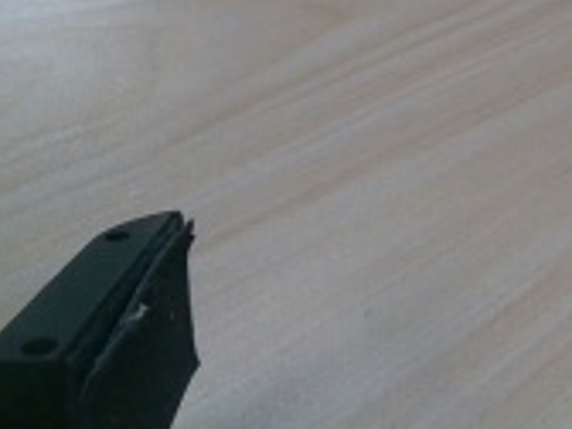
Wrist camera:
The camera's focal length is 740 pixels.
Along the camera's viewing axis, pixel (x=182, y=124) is 7.0 in out.
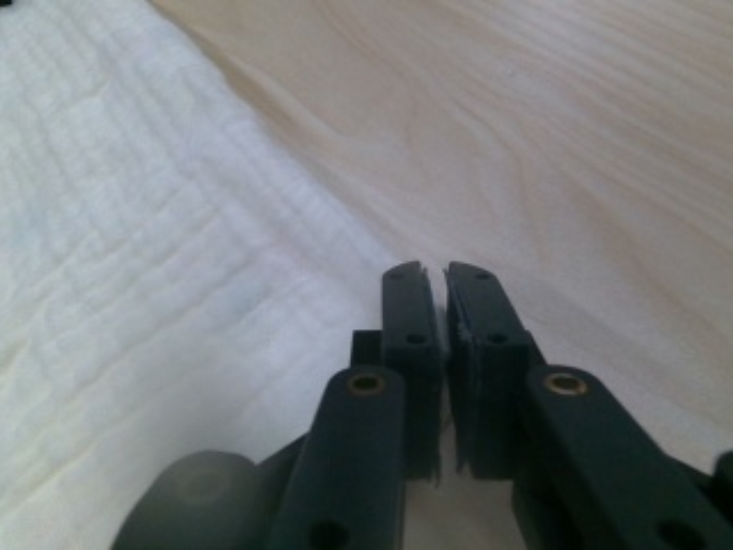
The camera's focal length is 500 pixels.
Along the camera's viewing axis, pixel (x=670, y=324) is 4.1 in out.
